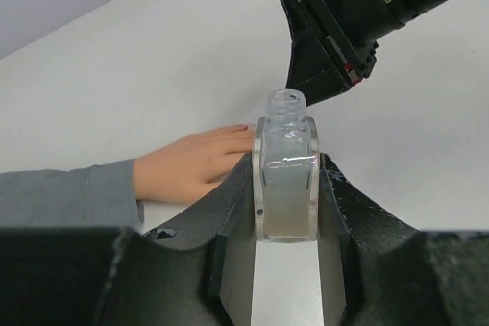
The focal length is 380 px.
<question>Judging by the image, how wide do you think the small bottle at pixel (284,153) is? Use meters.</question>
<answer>About 0.022 meters across.</answer>
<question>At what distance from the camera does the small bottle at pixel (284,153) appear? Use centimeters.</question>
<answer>About 12.7 centimeters.</answer>
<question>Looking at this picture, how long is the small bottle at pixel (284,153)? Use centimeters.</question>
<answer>Probably 5.4 centimeters.</answer>
